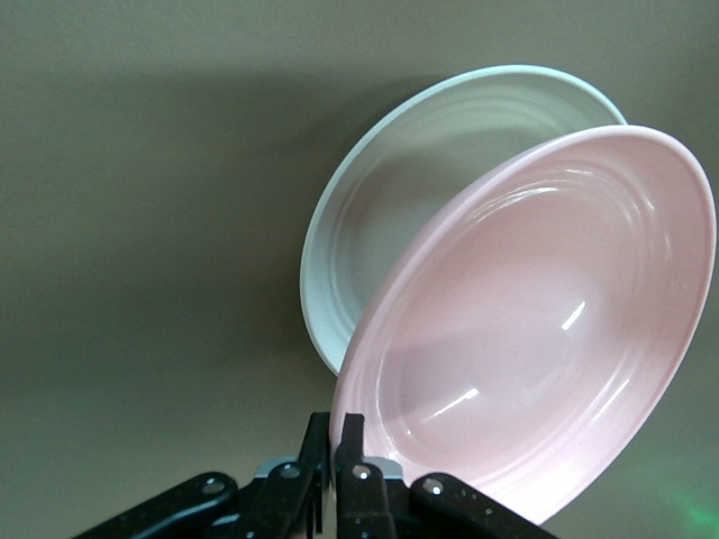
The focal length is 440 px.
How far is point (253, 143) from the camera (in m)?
0.199
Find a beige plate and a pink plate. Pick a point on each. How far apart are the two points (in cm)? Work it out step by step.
Beige plate: at (382, 236), depth ~ 23.3 cm
Pink plate: at (539, 338), depth ~ 19.1 cm
Difference in the image plane ~ 8.3 cm
Depth difference = 23.3 - 19.1 = 4.2 cm
Total distance = sqrt(difference in the image plane**2 + depth difference**2) = sqrt(8.3**2 + 4.2**2) = 9.3 cm
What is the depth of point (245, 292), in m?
0.232
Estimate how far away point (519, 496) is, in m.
0.213
